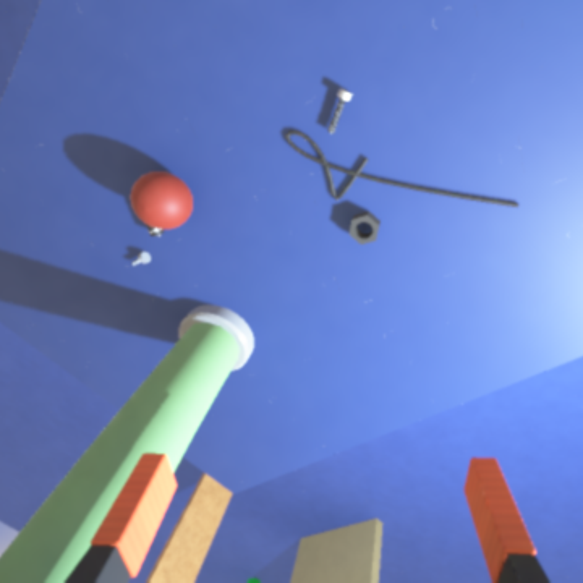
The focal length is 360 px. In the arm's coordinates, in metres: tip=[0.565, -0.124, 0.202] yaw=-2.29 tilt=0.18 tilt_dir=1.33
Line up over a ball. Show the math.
Ball: at (161, 200)
Going straight down, the gripper lands at: (380, 213)
Error right in the image ≈ -0.189 m
Error up in the image ≈ 0.020 m
Image right, in the arm's axes = (cos(yaw), sin(yaw)) = (cos(-2.29), sin(-2.29)) = (-0.659, -0.752)
Image up, in the arm's axes = (-sin(yaw), cos(yaw)) = (0.752, -0.659)
Move = error right × image right + error up × image up = -0.189 × (-0.659, -0.752) + 0.020 × (0.752, -0.659) = (0.140, 0.129) m
Target = tip + move = (0.565, -0.124) + (0.140, 0.129) = (0.705, 0.005) m
Distance to move = √(0.140² + 0.129²) = 0.190 m
Already lined up (within 0.02 m)? 0.190 ≥ 0.02, so no
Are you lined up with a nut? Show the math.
Nut: at (358, 234)
Going straight down, the gripper lands at: (380, 213)
Error right in the image ≈ -0.020 m
Error up in the image ≈ -0.019 m
Image right, in the arm's axes = (cos(yaw), sin(yaw)) = (cos(-2.29), sin(-2.29)) = (-0.659, -0.752)
Image up, in the arm's axes = (-sin(yaw), cos(yaw)) = (0.752, -0.659)
Move = error right × image right + error up × image up = -0.020 × (-0.659, -0.752) + (-0.019) × (0.752, -0.659) = (-0.001, 0.028) m
Target = tip + move = (0.565, -0.124) + (-0.001, 0.028) = (0.564, -0.096) m
Distance to move = √((-0.001)² + 0.028²) = 0.028 m
Lined up (within 0.02 m)? 0.028 ≥ 0.02, so no
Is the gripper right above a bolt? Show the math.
Bolt: at (339, 109)
Going straight down, the gripper lands at: (380, 213)
Error right in the image ≈ -0.037 m
Error up in the image ≈ 0.087 m
Image right, in the arm's axes = (cos(yaw), sin(yaw)) = (cos(-2.29), sin(-2.29)) = (-0.659, -0.752)
Image up, in the arm's axes = (-sin(yaw), cos(yaw)) = (0.752, -0.659)
Move = error right × image right + error up × image up = -0.037 × (-0.659, -0.752) + 0.087 × (0.752, -0.659) = (0.090, -0.030) m
Target = tip + move = (0.565, -0.124) + (0.090, -0.030) = (0.655, -0.154) m
Distance to move = √(0.090² + (-0.030)²) = 0.095 m
Lined up (within 0.02 m)? 0.095 ≥ 0.02, so no
